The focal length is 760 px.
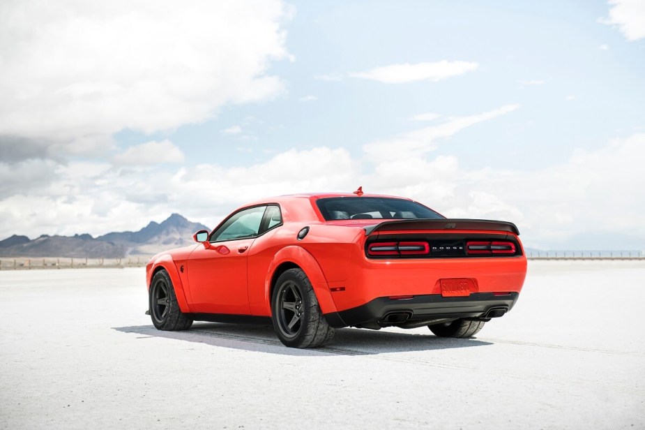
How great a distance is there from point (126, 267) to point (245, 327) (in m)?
69.7

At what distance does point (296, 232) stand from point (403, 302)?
1.35m

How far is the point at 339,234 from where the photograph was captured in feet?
23.0

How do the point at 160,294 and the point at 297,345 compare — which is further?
the point at 160,294

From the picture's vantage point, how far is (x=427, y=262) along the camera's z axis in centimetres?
699

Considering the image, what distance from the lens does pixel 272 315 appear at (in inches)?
304

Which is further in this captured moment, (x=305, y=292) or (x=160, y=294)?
(x=160, y=294)

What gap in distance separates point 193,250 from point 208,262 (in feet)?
1.79

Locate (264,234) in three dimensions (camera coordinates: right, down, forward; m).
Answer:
(-0.62, 0.21, 8.11)

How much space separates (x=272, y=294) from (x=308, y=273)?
0.75 metres

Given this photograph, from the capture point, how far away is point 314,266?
23.3ft

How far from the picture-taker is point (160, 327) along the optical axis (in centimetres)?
994

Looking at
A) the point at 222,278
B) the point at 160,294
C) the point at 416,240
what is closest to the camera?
the point at 416,240

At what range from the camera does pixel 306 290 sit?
23.6 feet

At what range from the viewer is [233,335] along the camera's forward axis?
9070 mm

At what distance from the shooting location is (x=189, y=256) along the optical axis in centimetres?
945

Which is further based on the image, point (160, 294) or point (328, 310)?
point (160, 294)

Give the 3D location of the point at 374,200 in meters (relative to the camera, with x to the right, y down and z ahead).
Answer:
(0.58, -0.16, 8.34)

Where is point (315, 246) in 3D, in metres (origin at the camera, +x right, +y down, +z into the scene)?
(-0.07, 0.30, 7.18)

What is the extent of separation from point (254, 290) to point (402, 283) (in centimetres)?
188

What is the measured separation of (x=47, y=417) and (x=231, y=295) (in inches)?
151

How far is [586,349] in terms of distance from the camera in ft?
24.3

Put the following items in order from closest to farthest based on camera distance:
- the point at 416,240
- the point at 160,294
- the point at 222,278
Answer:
the point at 416,240
the point at 222,278
the point at 160,294
